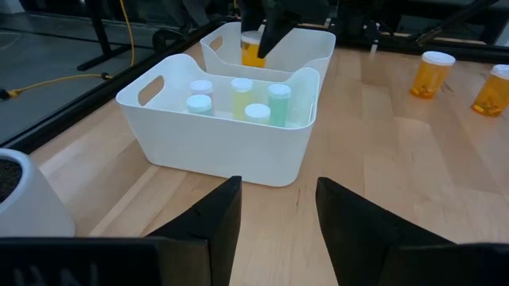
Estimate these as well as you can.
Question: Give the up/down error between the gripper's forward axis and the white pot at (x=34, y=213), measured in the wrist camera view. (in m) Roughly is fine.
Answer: down 0.05

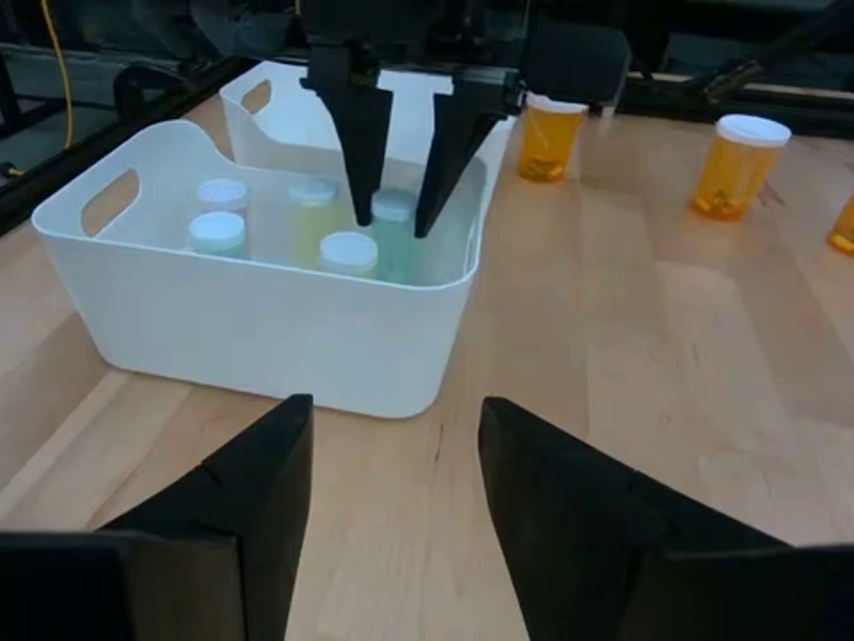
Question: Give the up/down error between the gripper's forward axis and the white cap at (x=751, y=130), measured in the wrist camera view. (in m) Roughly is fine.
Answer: up 0.05

